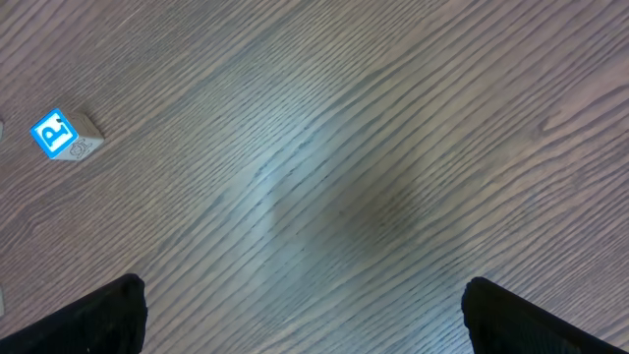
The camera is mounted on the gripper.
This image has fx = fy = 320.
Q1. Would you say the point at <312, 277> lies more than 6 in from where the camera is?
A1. yes

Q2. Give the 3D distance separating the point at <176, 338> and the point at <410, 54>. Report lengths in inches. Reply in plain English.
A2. The segment joining the point at <176, 338> and the point at <410, 54> has a length of 12.4 in.

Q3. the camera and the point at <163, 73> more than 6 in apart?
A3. yes

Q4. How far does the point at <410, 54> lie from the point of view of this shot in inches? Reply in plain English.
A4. The estimated depth of the point at <410, 54> from the camera is 10.3 in.

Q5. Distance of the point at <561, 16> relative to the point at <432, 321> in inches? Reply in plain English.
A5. A string stretched from the point at <432, 321> to the point at <561, 16> would measure 10.6 in.

